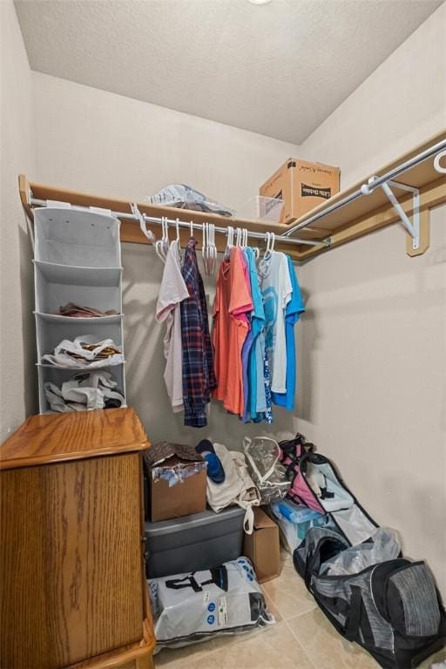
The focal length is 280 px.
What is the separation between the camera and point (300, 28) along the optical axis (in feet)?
4.23

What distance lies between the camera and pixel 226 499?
4.51ft

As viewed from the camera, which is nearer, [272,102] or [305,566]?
[305,566]

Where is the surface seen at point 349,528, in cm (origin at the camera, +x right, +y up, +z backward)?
(63, -97, -142)

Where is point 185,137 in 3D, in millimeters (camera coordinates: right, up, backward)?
(-238, 1241, -1788)

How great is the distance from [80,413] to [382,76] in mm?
2122

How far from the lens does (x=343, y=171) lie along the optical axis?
1.70 meters

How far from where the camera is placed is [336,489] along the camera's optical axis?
1.57 m

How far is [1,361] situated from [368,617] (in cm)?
152

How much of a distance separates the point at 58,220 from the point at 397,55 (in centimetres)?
177

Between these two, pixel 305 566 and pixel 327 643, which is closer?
pixel 327 643

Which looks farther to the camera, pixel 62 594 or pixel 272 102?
pixel 272 102

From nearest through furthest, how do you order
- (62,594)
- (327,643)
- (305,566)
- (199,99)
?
(62,594)
(327,643)
(305,566)
(199,99)

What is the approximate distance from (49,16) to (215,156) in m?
0.97

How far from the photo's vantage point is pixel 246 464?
5.46ft

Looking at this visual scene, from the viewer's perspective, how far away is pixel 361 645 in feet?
3.44

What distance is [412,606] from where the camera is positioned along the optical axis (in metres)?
1.00

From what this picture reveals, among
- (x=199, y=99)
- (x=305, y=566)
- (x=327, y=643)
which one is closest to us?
(x=327, y=643)

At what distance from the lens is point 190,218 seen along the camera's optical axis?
150cm

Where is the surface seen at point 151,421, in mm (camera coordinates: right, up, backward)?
(-427, -515, -1688)

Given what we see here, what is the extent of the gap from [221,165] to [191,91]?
1.33 feet

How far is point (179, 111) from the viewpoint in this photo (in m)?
1.77

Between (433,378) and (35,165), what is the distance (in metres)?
2.14
